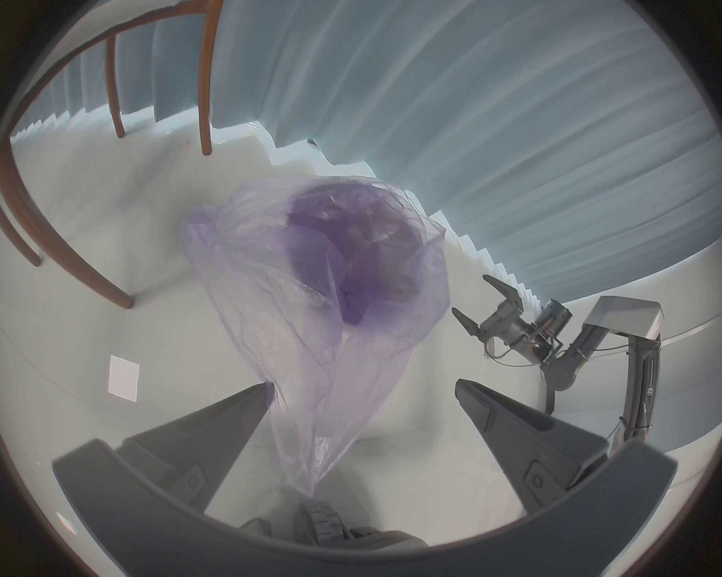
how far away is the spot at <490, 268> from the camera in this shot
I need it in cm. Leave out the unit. 101
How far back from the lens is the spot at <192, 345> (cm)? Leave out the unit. 29
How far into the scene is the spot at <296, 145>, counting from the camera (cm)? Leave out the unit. 54
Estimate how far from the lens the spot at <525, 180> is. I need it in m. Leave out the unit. 0.49
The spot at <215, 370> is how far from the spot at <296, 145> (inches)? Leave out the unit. 27
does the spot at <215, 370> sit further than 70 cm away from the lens no
